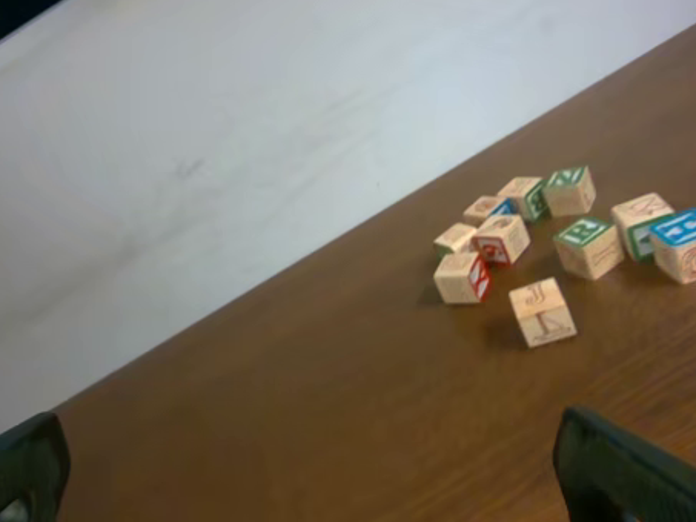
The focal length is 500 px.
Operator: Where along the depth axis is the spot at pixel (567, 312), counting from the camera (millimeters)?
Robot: Around 325 mm
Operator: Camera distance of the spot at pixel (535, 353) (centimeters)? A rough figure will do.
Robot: Around 34 cm
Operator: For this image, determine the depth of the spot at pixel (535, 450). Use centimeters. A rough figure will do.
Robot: Around 28 cm
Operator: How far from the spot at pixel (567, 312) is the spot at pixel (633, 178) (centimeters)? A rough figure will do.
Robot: Around 20 cm
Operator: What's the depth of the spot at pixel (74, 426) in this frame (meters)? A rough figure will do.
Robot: Around 0.56 m
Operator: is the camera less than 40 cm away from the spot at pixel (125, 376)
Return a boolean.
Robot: False
